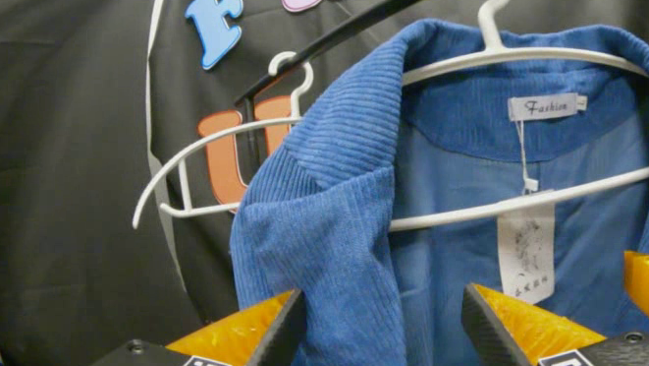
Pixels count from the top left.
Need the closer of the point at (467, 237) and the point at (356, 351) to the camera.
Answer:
The point at (356, 351).
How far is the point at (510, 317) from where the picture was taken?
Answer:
3.8 inches.
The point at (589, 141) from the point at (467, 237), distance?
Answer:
4.1 inches.
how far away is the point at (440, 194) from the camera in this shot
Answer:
6.8 inches.
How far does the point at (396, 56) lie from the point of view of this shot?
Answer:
5.4 inches.
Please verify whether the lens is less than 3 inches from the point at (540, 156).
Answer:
No.
